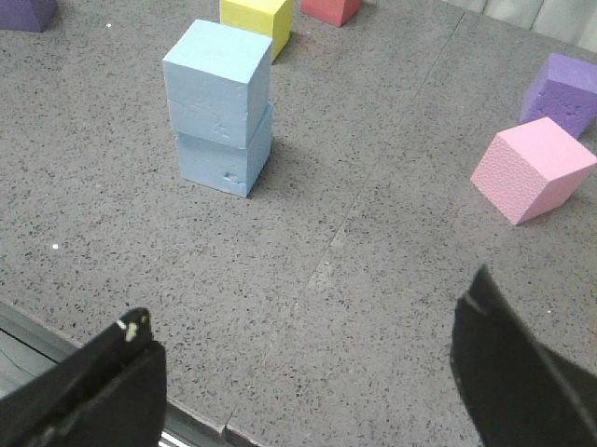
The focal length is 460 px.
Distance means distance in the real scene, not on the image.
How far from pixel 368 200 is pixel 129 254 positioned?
0.204 metres

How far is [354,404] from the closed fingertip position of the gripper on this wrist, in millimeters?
205

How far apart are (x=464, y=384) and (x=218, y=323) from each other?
233mm

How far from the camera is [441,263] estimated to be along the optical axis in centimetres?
37.3

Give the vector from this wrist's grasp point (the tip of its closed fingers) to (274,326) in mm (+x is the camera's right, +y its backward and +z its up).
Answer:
(-18, -207, -48)

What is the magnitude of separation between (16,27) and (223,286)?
1.289 feet

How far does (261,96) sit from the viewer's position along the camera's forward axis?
0.346 meters

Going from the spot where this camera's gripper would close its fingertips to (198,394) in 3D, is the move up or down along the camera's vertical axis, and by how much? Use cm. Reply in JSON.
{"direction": "down", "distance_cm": 8.2}

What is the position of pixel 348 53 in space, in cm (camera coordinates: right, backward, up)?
(6.3, -55.0, 19.0)

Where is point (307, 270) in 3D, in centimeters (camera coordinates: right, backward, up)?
(0.9, -35.5, -4.5)

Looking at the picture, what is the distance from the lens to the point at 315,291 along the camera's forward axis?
344mm

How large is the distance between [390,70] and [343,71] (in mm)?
57

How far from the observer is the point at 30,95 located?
0.443 metres

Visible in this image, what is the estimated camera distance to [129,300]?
32.4 centimetres

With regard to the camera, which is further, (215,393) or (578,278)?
(578,278)

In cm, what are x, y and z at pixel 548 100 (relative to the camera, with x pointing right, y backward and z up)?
(25.6, -47.1, 11.5)

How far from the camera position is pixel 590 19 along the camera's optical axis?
60.7 cm

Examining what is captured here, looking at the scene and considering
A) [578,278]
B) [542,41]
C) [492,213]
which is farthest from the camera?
[542,41]

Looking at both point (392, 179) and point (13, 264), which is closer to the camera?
point (13, 264)

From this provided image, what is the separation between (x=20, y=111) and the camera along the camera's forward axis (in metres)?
0.428

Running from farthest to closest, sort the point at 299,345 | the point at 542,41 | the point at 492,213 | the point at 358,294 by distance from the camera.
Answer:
1. the point at 542,41
2. the point at 492,213
3. the point at 358,294
4. the point at 299,345

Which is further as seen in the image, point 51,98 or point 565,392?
point 51,98

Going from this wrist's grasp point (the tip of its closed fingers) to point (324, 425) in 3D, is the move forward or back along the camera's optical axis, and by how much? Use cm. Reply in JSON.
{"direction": "forward", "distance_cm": 17.0}

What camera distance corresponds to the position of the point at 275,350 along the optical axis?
0.313 metres

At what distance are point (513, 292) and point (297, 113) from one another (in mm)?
260

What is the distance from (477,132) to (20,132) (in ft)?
1.443

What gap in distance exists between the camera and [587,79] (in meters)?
0.464
